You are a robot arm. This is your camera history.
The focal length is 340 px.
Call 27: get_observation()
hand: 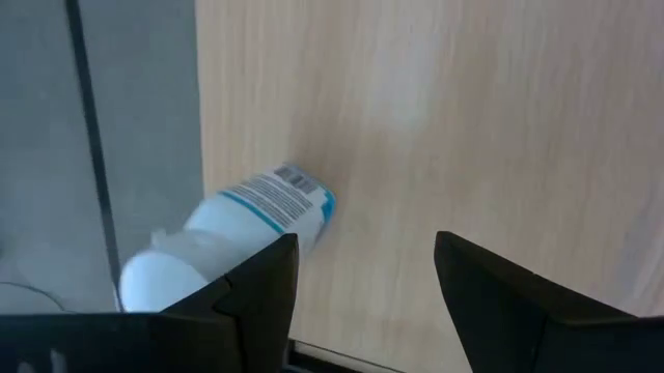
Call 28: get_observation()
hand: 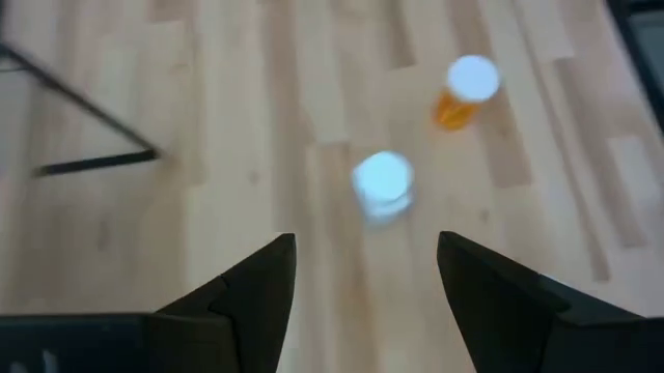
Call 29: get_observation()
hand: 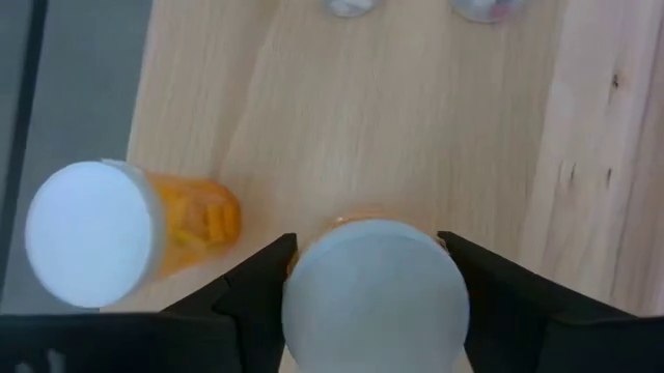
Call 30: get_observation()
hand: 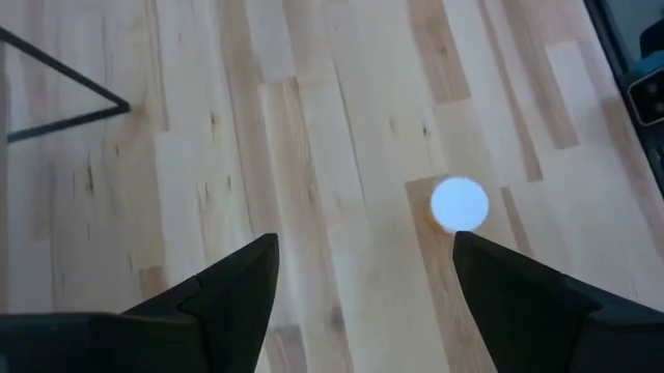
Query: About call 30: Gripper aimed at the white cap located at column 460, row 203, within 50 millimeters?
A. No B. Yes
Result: A.
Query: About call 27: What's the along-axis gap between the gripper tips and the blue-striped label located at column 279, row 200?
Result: 22 millimeters.
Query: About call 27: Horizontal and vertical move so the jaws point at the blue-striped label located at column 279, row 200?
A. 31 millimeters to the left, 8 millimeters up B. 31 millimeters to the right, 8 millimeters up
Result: A.
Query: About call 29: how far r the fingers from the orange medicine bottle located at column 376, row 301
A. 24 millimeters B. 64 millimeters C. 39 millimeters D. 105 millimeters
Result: C.
